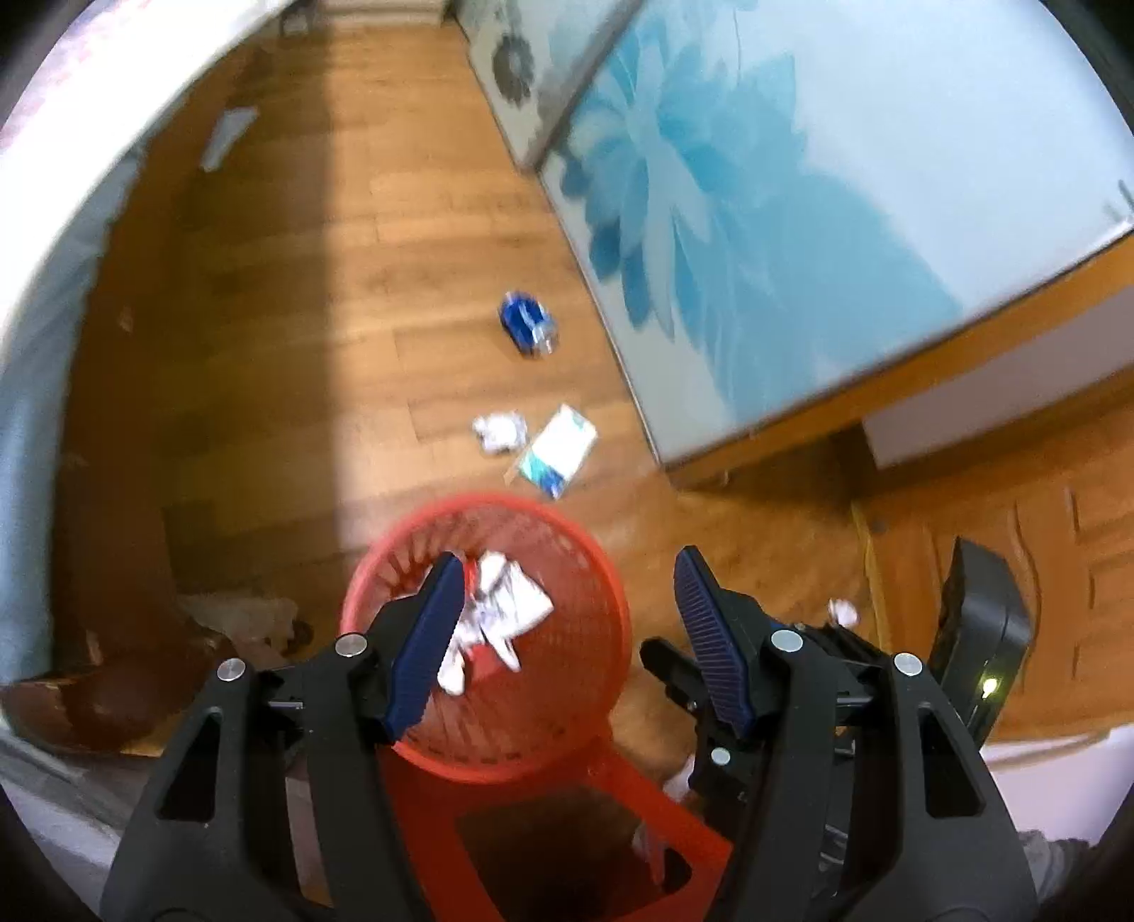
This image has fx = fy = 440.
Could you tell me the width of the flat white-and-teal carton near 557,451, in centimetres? Approximately 8.9 centimetres.
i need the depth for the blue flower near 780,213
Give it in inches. The camera is 17.2 inches from the blue flower near 780,213.
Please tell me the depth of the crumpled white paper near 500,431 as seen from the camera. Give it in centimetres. Its depth is about 66.1 centimetres.
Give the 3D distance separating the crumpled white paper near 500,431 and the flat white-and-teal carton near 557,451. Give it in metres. About 0.106 metres apart.
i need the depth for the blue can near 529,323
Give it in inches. That's 27.9 inches.
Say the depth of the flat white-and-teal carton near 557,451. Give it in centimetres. It's roughly 71.5 centimetres from the lens.
